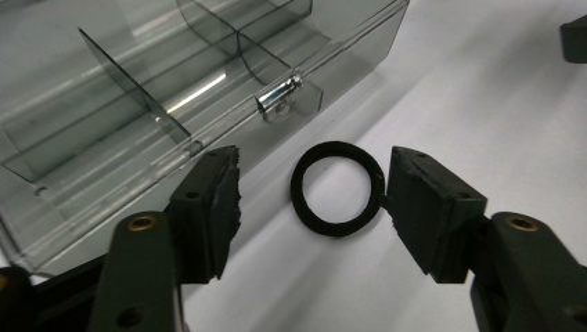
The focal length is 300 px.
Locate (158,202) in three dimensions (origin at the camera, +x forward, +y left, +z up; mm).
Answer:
(91, 41, -11)

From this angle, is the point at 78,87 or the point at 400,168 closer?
the point at 400,168

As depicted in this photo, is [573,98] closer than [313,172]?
No

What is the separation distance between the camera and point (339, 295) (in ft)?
0.389

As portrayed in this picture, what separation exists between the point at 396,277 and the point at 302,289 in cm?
3.9

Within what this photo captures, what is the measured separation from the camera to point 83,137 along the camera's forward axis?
0.133 metres

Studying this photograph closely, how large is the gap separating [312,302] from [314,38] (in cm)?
16.0

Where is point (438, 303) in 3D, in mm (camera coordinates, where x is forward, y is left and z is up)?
(118, -58, -55)

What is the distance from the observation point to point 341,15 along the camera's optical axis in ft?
0.589

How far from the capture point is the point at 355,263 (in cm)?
12.5

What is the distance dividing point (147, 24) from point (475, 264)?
210 millimetres

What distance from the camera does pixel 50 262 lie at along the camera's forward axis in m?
0.080

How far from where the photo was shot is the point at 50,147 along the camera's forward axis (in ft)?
0.411

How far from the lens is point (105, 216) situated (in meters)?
0.086

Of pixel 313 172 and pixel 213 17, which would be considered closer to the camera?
pixel 313 172

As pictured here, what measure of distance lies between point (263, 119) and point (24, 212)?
0.116m

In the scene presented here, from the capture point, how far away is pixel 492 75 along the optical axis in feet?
0.618

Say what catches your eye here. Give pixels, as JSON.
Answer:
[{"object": "black ring", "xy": [337, 188]}]
